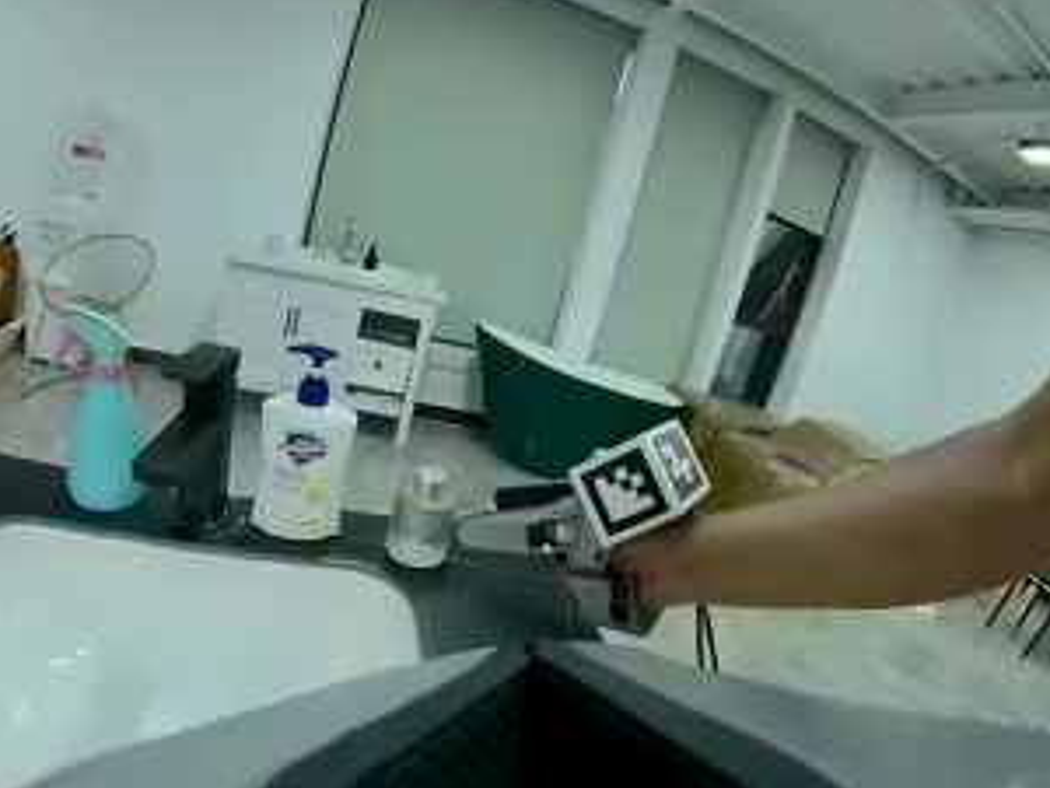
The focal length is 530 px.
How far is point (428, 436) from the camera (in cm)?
286.5
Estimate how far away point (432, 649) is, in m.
0.431
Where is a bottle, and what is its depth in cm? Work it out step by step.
Pixel: (418, 527)
Endpoints: (416, 568), (426, 467)
Apparent span = √((426 − 416)² + (568 − 467)²) = 101 px
True span ≈ 10.7 cm
Depth = focal length × true span ÷ apparent span = 530 × 10.7 ÷ 101 = 56.1 cm
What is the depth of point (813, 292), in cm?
368.4
